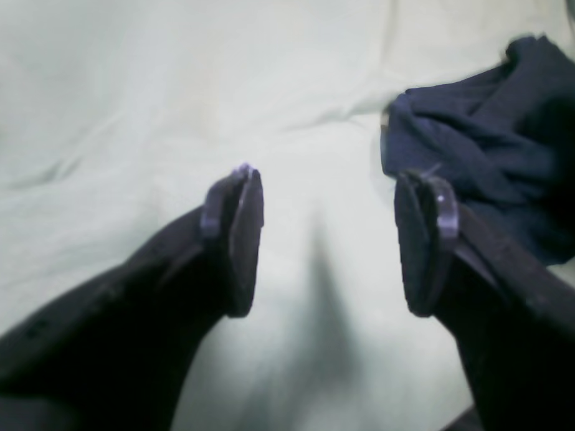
Operator: I'd like the distance from the camera to pixel (420, 128).
A) 0.361 meters
B) 0.224 meters
Robot: B
Operator: Tell me the distance between the camera and the shirt seen at (519, 152).
A) 0.223 meters
B) 0.134 meters
Robot: A
Operator: Along the viewing direction, how far away is pixel (452, 124)?
A) 0.227 meters
B) 0.155 meters
Robot: A
Operator: Tell me how far into the scene pixel (233, 47) sits, measured from the camera.
A) 0.068 meters
B) 0.244 meters
C) 0.129 meters
D) 0.036 meters
Robot: B
Operator: I want to know how far pixel (362, 205) is from the camera.
A) 0.225 meters
B) 0.124 meters
Robot: A
Operator: Find the distance between pixel (71, 134) and the camera.
A) 0.208 meters
B) 0.406 meters
Robot: A
